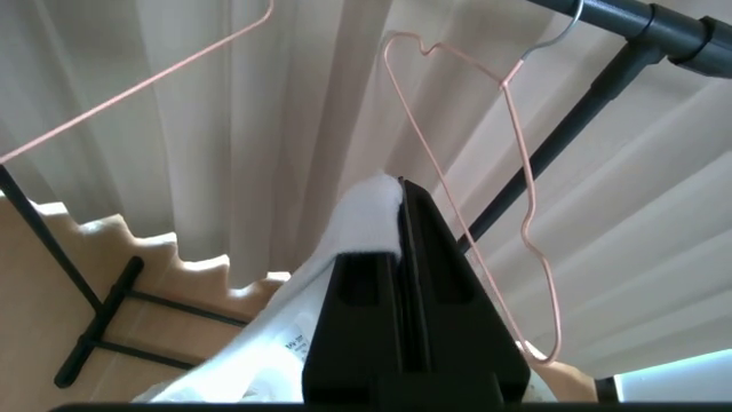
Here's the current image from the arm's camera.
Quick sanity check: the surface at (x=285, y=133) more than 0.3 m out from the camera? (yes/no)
Yes.
